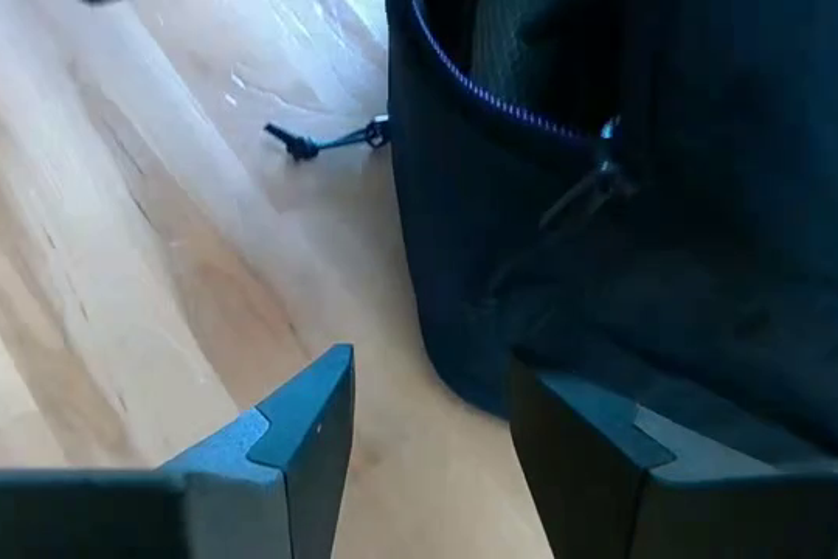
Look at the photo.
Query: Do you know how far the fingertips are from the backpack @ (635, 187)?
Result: 53 millimeters.
